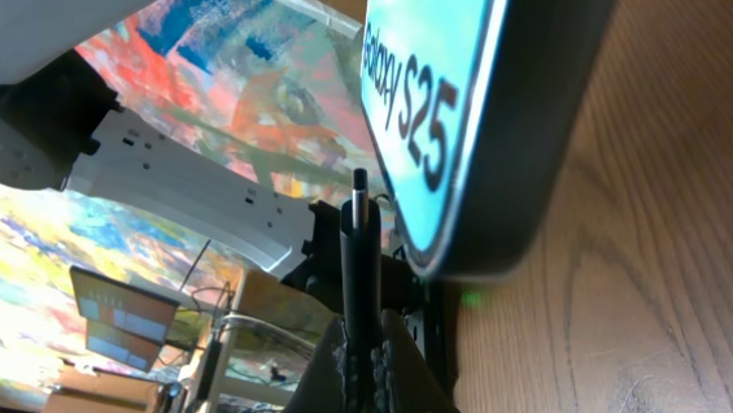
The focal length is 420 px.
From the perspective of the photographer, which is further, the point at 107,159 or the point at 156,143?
the point at 156,143

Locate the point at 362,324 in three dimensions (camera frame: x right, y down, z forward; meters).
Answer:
(-0.001, 0.023, 0.085)

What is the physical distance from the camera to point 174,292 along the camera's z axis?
69.47 inches

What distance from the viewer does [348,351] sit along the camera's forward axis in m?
0.080

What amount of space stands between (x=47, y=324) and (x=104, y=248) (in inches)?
44.52

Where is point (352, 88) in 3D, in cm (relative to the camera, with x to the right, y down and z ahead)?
(-3.3, -26.9, 95.6)

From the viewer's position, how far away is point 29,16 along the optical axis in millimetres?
219

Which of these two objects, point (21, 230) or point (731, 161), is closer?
point (731, 161)

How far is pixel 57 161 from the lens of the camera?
0.282m

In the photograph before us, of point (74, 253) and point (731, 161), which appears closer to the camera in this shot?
point (731, 161)

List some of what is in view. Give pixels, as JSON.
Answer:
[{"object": "plug", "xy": [356, 240]}]

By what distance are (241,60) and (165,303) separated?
1.013m

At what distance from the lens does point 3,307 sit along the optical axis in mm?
2196

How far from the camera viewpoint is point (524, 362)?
329mm

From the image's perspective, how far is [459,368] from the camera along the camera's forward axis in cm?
39.0

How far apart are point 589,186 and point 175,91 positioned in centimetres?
94.7

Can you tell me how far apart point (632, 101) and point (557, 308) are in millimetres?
166

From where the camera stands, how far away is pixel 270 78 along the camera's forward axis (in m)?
0.948
